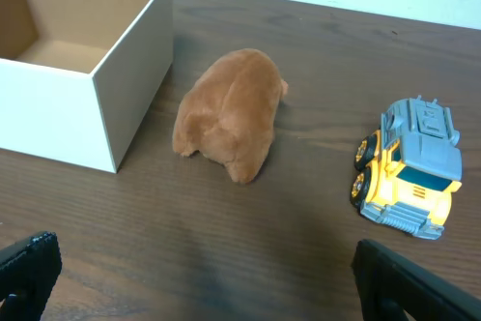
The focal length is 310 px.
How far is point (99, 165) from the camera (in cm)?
26.8
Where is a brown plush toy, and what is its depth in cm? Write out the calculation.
Location: (229, 103)
Edges: (209, 158), (262, 52)
Span in the image = √((262 - 209)² + (158 - 52)²) = 119 px
True span ≈ 9.6 cm
Distance from the camera = focal length × true span / span in the image = 310 × 9.6 / 119 = 25.0 cm
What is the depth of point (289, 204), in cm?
26.4
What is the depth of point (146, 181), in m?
0.270
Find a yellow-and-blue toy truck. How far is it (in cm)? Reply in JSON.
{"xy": [407, 157], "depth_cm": 22.0}
